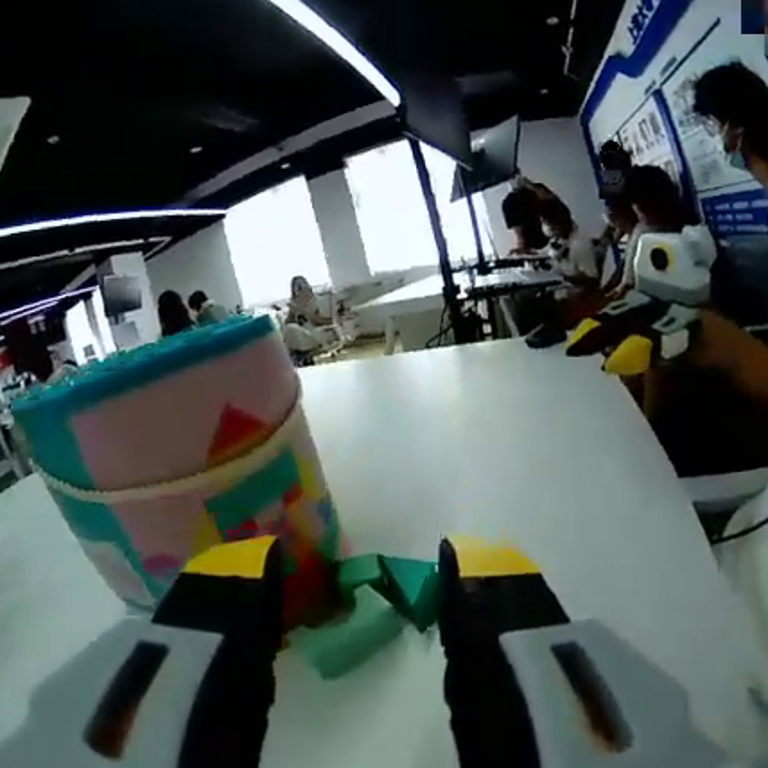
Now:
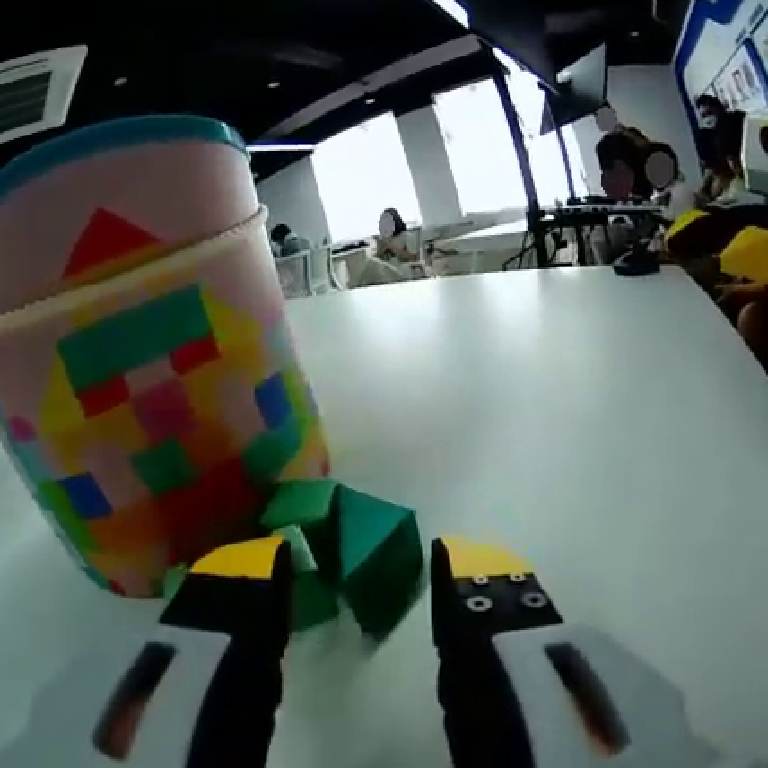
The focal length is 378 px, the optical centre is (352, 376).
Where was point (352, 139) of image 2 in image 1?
[264, 202]
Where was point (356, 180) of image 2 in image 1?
[267, 244]
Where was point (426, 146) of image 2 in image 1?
[336, 209]
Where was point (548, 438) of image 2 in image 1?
[493, 504]
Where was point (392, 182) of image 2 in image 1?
[300, 247]
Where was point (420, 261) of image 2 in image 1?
[333, 324]
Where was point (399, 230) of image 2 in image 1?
[310, 295]
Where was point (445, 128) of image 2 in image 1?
[355, 191]
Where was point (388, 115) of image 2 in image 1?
[300, 179]
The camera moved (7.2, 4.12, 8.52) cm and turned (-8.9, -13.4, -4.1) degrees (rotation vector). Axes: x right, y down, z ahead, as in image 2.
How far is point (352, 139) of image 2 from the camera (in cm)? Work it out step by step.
Match in image 1: (264, 202)
Lens distortion: too large to triangulate
Depth by eye ≈ 461.6 cm
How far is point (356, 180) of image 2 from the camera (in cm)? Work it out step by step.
Match in image 1: (267, 244)
Lens distortion: too large to triangulate
Depth by eye ≈ 486.5 cm
